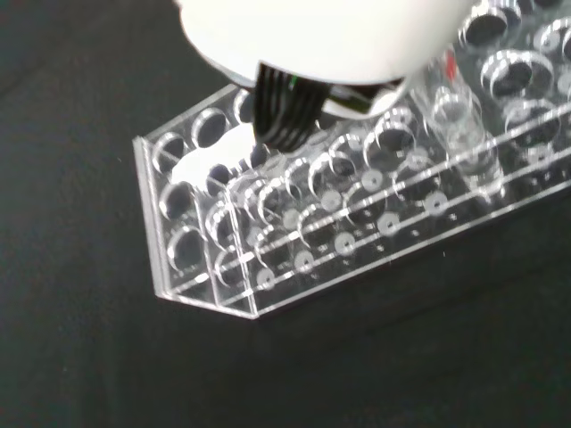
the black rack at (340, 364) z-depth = not in the image
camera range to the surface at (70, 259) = 14.4 in
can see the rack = 1
